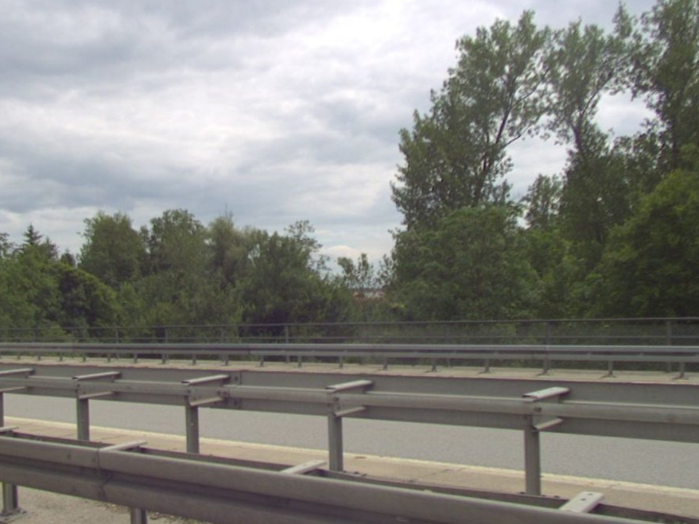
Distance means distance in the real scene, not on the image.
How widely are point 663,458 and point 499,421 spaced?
261 centimetres

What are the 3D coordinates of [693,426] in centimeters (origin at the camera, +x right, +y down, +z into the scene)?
(186, 89, 462)

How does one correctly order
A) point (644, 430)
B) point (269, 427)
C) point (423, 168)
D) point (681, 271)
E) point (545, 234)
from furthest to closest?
1. point (423, 168)
2. point (545, 234)
3. point (681, 271)
4. point (269, 427)
5. point (644, 430)

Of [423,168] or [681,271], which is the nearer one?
[681,271]

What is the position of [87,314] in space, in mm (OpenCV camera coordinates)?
(-25059, 4782, 73130)

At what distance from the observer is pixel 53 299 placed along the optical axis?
2530 inches

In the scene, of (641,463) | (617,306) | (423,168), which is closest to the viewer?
(641,463)

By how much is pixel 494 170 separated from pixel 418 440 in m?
51.1

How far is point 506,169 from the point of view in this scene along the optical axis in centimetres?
5795

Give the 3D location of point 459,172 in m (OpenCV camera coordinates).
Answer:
(6.97, -5.56, 54.19)

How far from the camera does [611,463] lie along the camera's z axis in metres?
6.51

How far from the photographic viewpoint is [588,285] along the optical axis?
44718mm

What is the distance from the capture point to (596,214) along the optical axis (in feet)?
184

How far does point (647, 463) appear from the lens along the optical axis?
6508 millimetres

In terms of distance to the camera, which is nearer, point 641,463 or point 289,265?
point 641,463

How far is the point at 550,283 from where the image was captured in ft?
123

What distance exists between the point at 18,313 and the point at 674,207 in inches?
1581

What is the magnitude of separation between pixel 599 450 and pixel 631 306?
3291cm

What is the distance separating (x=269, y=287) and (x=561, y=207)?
2625cm

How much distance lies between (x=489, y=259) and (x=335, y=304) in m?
38.0

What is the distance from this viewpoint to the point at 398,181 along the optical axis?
5430 cm

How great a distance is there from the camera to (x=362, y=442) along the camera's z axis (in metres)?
7.65

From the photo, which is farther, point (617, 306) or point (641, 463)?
point (617, 306)
